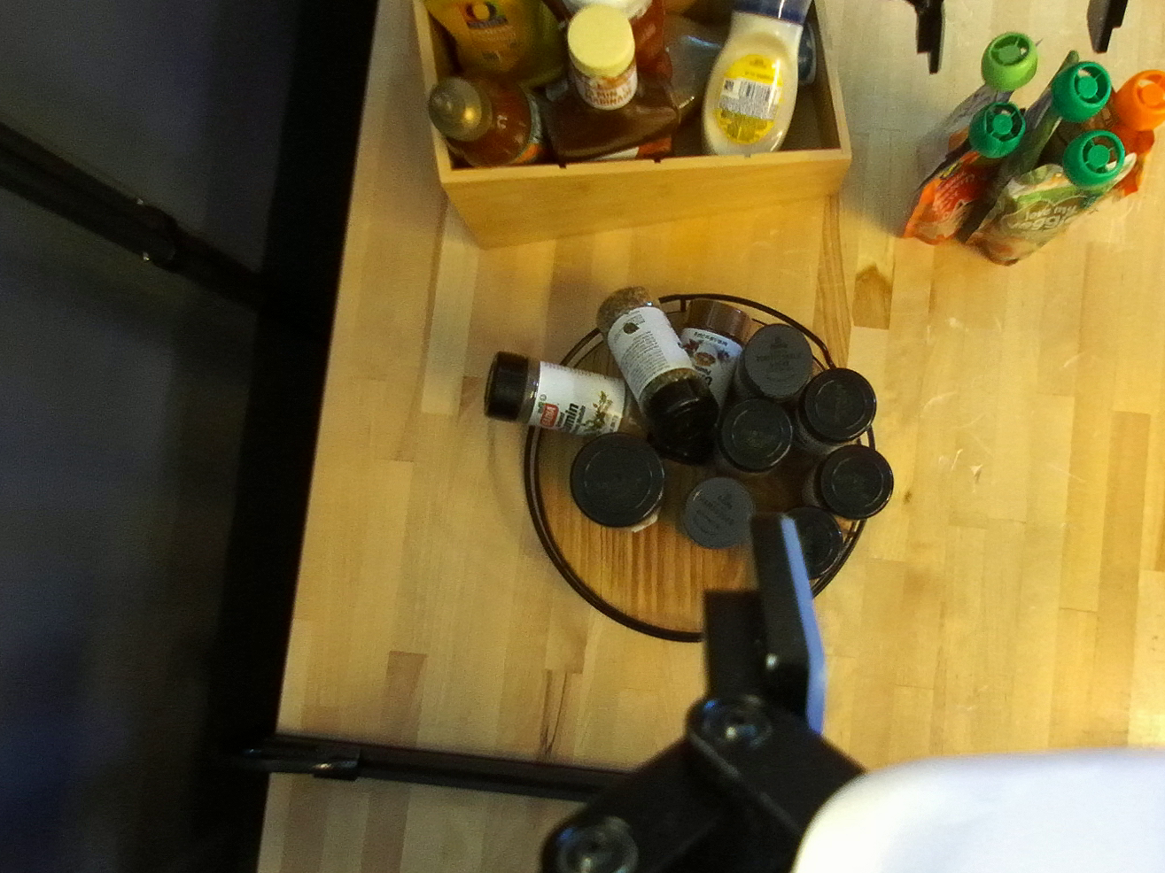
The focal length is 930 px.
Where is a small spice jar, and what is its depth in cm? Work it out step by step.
Position in the image: (617, 475)
Endpoints: (569, 473), (663, 487)
Span in the image = sqrt((663 - 569)**2 + (487 - 473)**2) = 95 px
Actual span ~ 5.4 cm
Depth = focal length * actual span / span in the image = 930 * 5.4 / 95 = 52.9 cm
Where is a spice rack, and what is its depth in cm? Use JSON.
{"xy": [524, 203], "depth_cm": 62.3}
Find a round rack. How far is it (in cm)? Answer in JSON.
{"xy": [641, 575], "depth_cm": 66.3}
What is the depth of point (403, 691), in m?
0.67
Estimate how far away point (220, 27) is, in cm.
78.5
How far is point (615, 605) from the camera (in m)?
0.66
